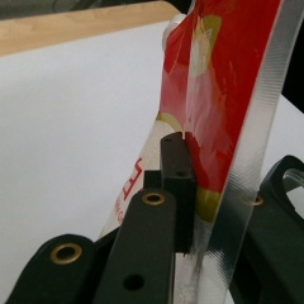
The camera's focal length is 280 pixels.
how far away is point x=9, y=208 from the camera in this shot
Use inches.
About 8.5 in.
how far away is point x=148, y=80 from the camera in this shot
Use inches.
About 14.9 in.
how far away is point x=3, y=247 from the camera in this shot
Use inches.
About 7.8 in.
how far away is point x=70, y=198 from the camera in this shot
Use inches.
About 9.4 in.
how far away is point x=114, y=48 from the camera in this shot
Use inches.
About 15.1 in.
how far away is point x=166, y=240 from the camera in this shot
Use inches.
About 2.4 in.
